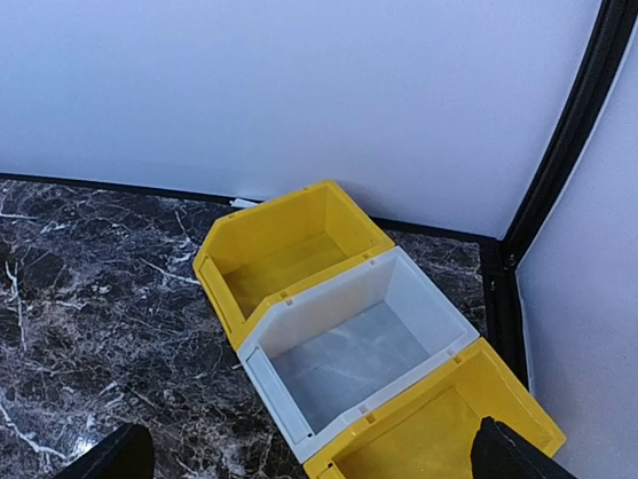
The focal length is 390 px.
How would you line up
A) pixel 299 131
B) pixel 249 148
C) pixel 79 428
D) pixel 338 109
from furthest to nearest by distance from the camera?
pixel 249 148 > pixel 299 131 > pixel 338 109 > pixel 79 428

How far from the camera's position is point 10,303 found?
39.5cm

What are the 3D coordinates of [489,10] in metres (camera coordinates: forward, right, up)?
(0.319, 0.169, 0.227)

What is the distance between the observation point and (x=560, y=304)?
0.383 meters

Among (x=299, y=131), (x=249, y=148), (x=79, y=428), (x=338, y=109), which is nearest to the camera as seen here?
(x=79, y=428)

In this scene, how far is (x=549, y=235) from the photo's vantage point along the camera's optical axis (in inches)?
17.47

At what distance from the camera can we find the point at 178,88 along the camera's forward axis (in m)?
0.445

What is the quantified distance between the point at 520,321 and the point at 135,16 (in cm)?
60.0

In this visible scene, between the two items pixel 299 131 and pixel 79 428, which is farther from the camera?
pixel 299 131

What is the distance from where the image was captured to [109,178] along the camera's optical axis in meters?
0.575

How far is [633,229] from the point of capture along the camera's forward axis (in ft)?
0.886

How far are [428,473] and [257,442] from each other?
0.518ft

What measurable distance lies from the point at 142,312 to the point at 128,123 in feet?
0.885

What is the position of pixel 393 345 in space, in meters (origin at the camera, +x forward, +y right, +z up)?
(0.392, 0.078, -0.109)

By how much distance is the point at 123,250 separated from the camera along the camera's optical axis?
462 mm

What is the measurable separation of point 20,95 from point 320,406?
629 millimetres

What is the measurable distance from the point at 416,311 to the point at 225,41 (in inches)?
14.00

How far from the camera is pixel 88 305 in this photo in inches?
15.88

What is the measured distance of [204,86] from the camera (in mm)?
439

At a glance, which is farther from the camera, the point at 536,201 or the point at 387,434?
the point at 536,201

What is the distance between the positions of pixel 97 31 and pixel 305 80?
0.276 metres

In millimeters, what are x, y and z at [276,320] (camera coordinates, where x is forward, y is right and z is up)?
(330, -36, -69)

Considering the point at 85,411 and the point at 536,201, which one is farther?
the point at 536,201
